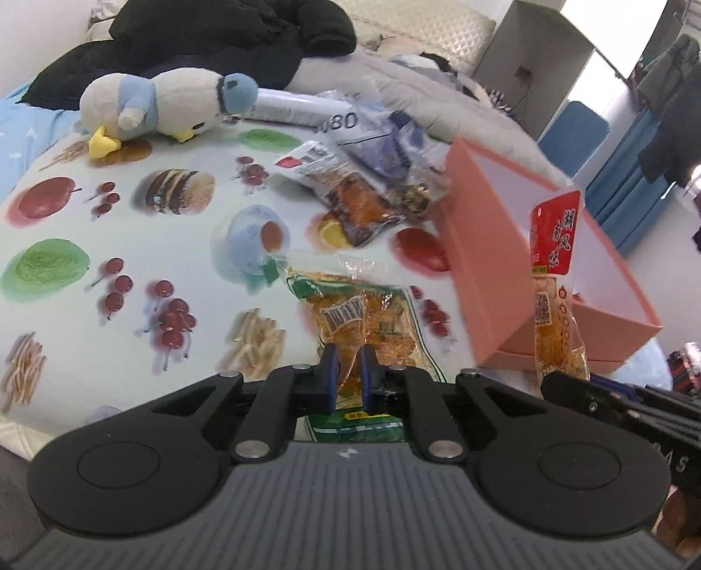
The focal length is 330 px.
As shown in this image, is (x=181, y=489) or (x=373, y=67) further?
(x=373, y=67)

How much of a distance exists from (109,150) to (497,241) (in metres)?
0.49

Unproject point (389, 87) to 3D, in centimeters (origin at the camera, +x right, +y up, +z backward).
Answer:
(9.4, 45.4, -69.7)

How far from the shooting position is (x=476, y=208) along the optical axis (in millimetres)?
385

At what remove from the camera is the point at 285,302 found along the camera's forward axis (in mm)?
299

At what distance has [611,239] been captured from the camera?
179.1cm

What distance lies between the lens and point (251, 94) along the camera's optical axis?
0.41 m

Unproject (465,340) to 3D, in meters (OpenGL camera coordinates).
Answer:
(0.126, -0.071, -0.342)

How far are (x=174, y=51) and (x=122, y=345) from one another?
0.58 m

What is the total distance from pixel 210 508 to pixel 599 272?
2.053ft

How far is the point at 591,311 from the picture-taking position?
255 millimetres

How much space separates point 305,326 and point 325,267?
0.08 meters

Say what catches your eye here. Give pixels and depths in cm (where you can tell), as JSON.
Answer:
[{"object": "pink box", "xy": [490, 280], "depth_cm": 33.5}, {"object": "green-edged snack packet", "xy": [364, 315]}, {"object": "fruit-print cloth", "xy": [132, 228], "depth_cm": 28.6}]

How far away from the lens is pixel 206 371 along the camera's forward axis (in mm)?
223

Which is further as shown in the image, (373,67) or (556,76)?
(556,76)

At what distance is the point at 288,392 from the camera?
8.6 centimetres

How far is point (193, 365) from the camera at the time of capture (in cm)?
22.3

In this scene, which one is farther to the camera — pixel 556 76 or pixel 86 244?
pixel 556 76
